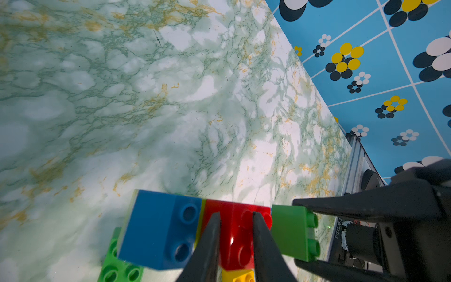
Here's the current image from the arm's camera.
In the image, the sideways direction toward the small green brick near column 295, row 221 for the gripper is right.
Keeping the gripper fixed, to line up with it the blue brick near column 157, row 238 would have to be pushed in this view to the right.
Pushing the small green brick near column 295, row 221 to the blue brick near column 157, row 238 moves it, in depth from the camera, closer
